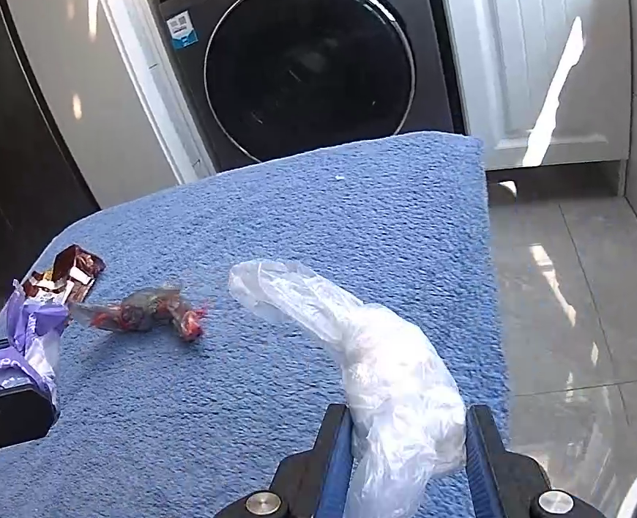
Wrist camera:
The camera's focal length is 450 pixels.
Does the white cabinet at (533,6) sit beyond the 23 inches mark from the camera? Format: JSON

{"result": true}

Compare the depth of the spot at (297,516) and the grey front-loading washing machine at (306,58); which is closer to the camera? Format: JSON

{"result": "spot at (297,516)"}

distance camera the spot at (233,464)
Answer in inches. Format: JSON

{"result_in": 8.4}

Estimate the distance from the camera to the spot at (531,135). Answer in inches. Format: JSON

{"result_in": 37.0}

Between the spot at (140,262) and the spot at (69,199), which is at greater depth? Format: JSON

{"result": "spot at (69,199)"}

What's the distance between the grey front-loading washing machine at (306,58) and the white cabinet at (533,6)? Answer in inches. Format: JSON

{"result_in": 19.2}

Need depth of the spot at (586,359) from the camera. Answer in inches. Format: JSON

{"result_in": 26.4}

